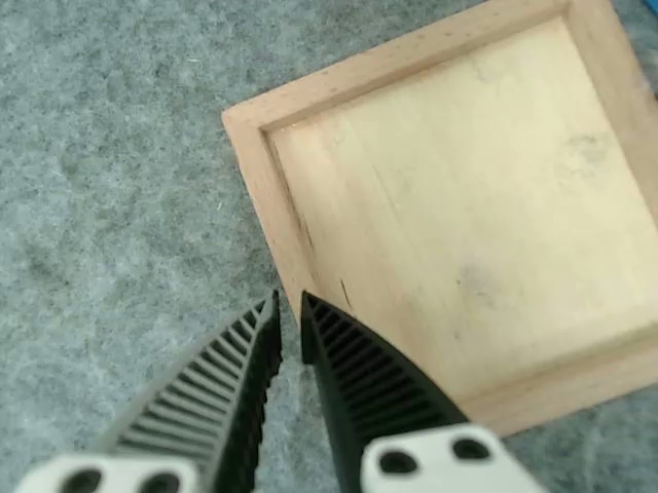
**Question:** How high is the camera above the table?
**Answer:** 15.0cm

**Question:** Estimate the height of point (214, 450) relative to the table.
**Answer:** 7.4cm

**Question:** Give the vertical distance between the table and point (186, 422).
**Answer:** 6.8cm

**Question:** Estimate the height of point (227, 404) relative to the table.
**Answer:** 6.4cm

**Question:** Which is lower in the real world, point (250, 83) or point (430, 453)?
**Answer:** point (250, 83)

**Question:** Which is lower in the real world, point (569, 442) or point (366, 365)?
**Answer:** point (569, 442)

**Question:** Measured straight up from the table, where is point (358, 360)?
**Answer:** 4.9cm

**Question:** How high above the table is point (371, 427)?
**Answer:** 6.5cm

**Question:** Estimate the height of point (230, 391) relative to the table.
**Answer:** 6.0cm

